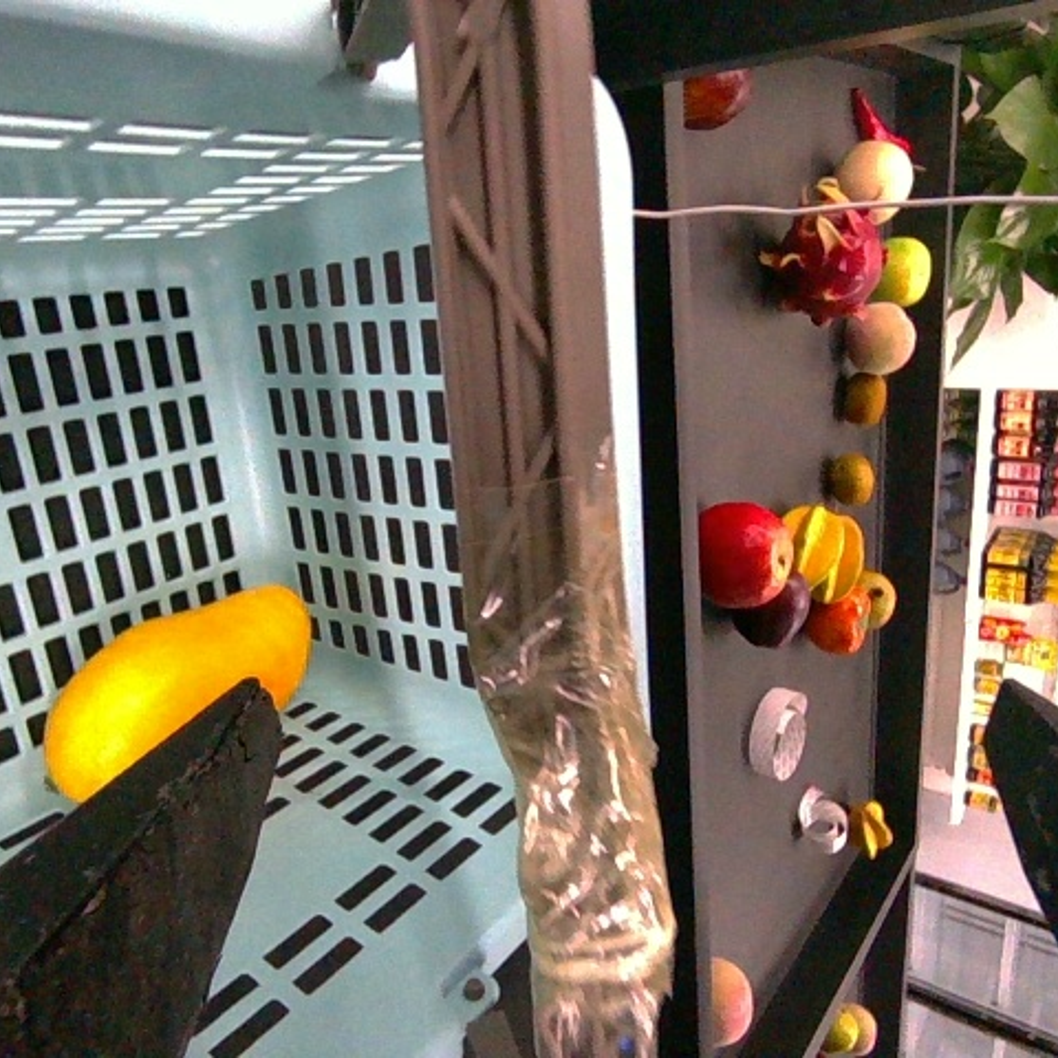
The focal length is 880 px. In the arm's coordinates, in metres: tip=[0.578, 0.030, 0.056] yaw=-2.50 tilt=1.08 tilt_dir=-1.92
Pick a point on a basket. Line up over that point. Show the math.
Basket: at (137, 353)
Going straight down, the gripper lands at: (625, 700)
Gap right in the image ~ 0.133 m (as if seen from straight overhead; perspective puts the point's pixel left of the landing spot)
Gap up in the image ~ 0.086 m
Image right, in the arm's axes = (cos(yaw), sin(yaw)) = (cos(-2.50), sin(-2.50)) = (-0.801, -0.598)
Image up, in the arm's axes = (-sin(yaw), cos(yaw)) = (0.598, -0.801)
Move = gap right * image right + gap up * image up = 0.133 * (-0.801, -0.598) + 0.086 * (0.598, -0.801) = (-0.055, -0.148) m
Target = tip + move = (0.578, 0.030) + (-0.055, -0.148) = (0.523, -0.118) m
Length of the move = sqrt((-0.055)**2 + (-0.148)**2) = 0.158 m
Already lined up (within 0.02 m)? 0.158 >= 0.02, so no
